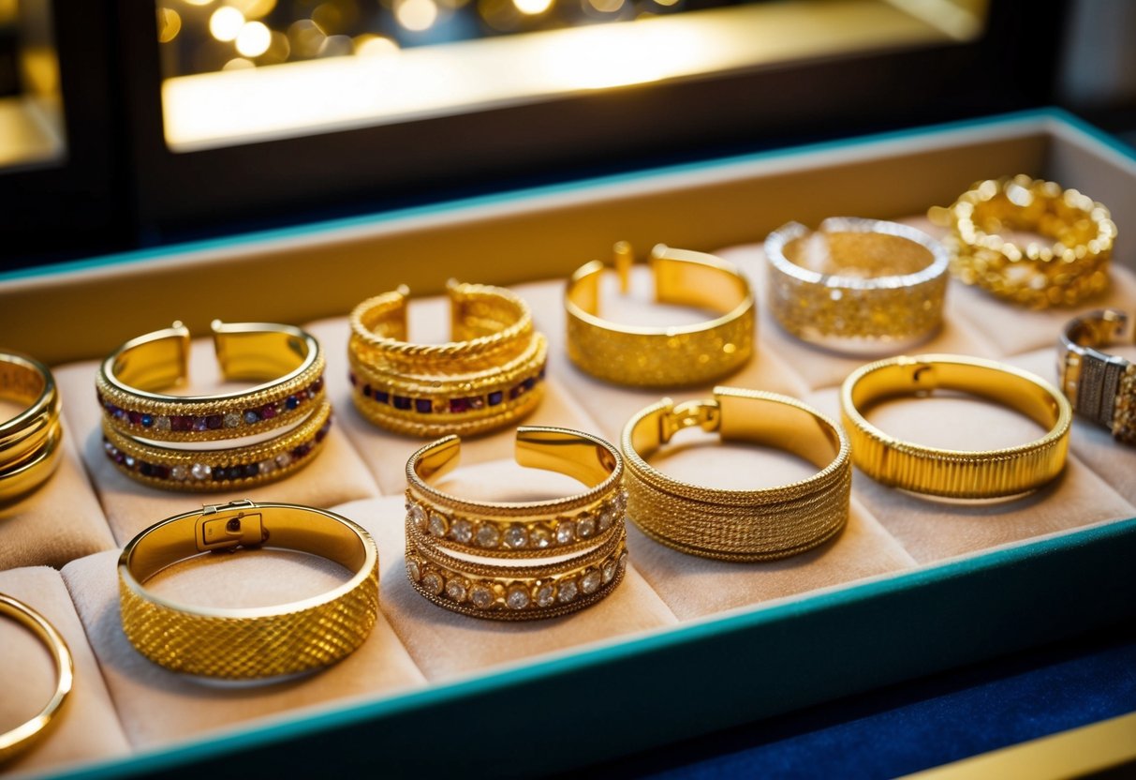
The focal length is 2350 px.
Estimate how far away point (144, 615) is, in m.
0.59
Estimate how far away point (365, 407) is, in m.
0.71
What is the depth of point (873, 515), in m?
0.67
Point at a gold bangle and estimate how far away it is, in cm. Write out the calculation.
Pixel: (250, 625)
Opposite edges: (121, 600), (377, 587)
Apparent size = sqrt((377 - 121)^2 + (600 - 587)^2) = 256 px
True size: about 6.5 cm
Depth = focal length * true size / apparent size = 2350 * 6.5 / 256 = 59.7 cm
